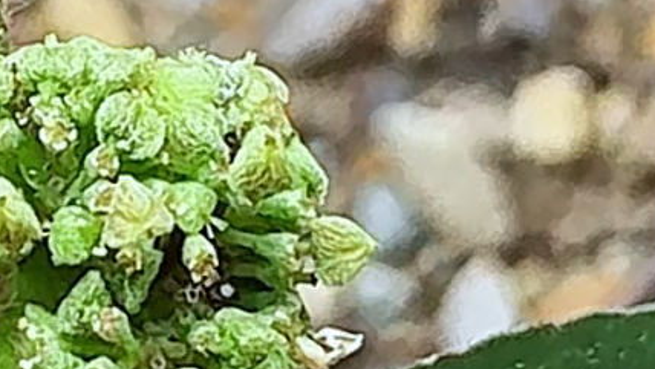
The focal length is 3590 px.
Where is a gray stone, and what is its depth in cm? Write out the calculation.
Position in the image: (450, 169)
Edges: (404, 103), (501, 244)
Span in pixels = sqrt((501 - 404)**2 + (244 - 103)**2) = 171 px
Actual span ~ 1.0 cm
Depth = focal length * actual span / span in pixels = 3590 * 1.0 / 171 = 21.0 cm
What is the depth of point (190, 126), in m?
0.094
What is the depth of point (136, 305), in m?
0.093
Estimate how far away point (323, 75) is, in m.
0.225
